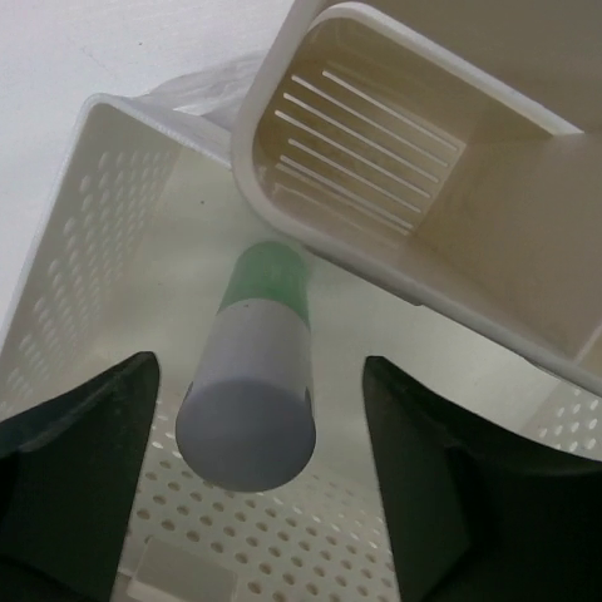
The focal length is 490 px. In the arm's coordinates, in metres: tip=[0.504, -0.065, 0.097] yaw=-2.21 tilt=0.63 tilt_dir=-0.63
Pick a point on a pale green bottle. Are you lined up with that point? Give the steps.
Pale green bottle: at (256, 358)
Going straight down, the gripper lands at: (260, 364)
Offset right in the image ≈ 0.002 m
Offset up in the image ≈ 0.020 m
Image right, in the arm's axes = (cos(yaw), sin(yaw)) = (cos(-2.21), sin(-2.21)) = (-0.597, -0.803)
Image up, in the arm's axes = (-sin(yaw), cos(yaw)) = (0.803, -0.597)
Move = offset right × image right + offset up × image up = 0.002 × (-0.597, -0.803) + 0.020 × (0.803, -0.597) = (0.015, -0.014) m
New position = tip + move = (0.504, -0.065) + (0.015, -0.014) = (0.519, -0.079) m
Length of the move = √(0.015² + (-0.014)²) = 0.021 m
Lined up (within 0.02 m)? 0.021 ≥ 0.02, so no
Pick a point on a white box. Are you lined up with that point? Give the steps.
White box: at (95, 226)
Going straight down, the gripper lands at: (260, 364)
Offset right in the image ≈ -0.047 m
Offset up in the image ≈ 0.041 m
Image right, in the arm's axes = (cos(yaw), sin(yaw)) = (cos(-2.21), sin(-2.21)) = (-0.597, -0.803)
Image up, in the arm's axes = (-sin(yaw), cos(yaw)) = (0.803, -0.597)
Move = offset right × image right + offset up × image up = -0.047 × (-0.597, -0.803) + 0.041 × (0.803, -0.597) = (0.061, 0.013) m
New position = tip + move = (0.504, -0.065) + (0.061, 0.013) = (0.565, -0.052) m
Length of the move = √(0.061² + 0.013²) = 0.062 m
Lined up (within 0.02 m)? 0.062 ≥ 0.02, so no
